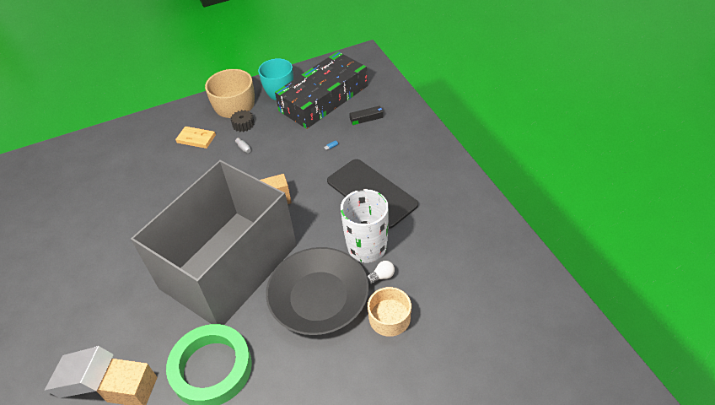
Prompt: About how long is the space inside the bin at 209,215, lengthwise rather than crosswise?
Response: 172 mm.

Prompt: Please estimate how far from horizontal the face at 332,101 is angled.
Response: 90 deg.

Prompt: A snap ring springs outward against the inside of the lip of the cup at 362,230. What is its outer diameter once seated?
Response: 63 mm.

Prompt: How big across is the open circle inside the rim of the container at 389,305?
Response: 55 mm.

